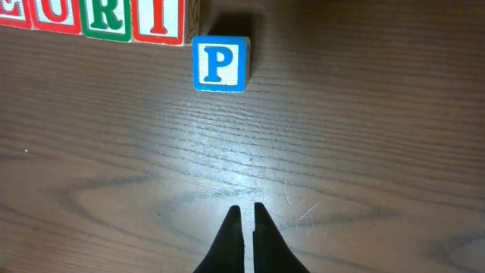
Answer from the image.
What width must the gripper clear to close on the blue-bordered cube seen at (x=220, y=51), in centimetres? I'd say 3.1 cm.
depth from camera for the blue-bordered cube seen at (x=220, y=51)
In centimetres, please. Somewhere near 13.4 cm.
